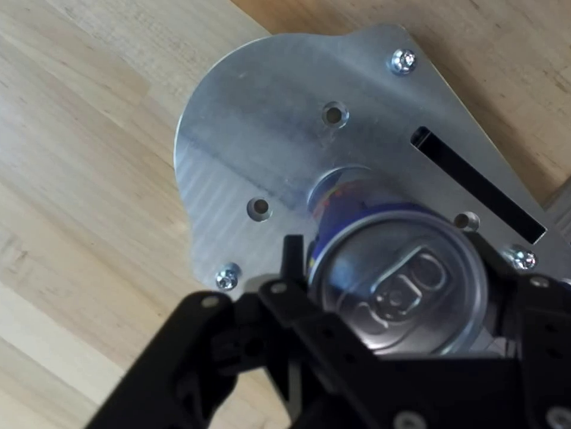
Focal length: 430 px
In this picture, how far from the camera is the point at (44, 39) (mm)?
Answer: Roughly 267 mm from the viewpoint.
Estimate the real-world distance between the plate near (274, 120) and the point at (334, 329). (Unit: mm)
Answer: Roughly 173 mm in a straight line.
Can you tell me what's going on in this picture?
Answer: A black gripper is holding a drink can above a flat metal plate fixed to a wooden surface.
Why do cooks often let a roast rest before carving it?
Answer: Resting helps the meat hold on to its juices when it is cut.
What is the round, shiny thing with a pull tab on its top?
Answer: A drink can
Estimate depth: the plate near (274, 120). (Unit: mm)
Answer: Around 247 mm.
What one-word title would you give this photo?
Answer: Grasp
